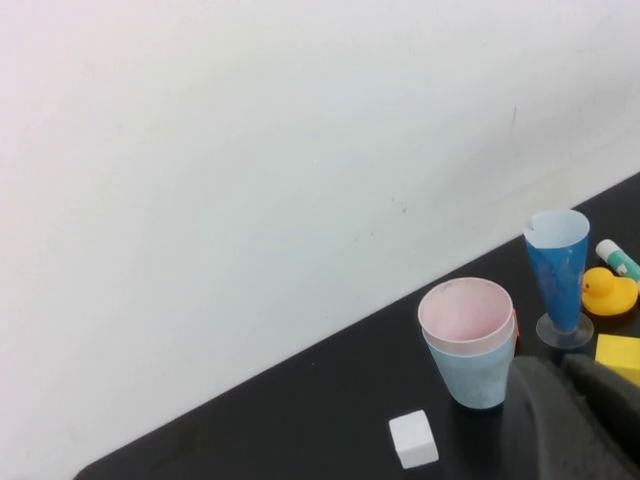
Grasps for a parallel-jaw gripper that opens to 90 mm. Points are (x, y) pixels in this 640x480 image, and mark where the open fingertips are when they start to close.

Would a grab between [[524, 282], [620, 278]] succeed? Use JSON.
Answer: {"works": false, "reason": "slips"}

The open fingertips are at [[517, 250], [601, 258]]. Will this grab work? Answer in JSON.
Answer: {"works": true}

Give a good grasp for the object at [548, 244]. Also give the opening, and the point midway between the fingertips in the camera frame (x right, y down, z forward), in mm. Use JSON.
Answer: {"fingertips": [[514, 259], [603, 251]], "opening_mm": 76, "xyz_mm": [216, 8, 561]}

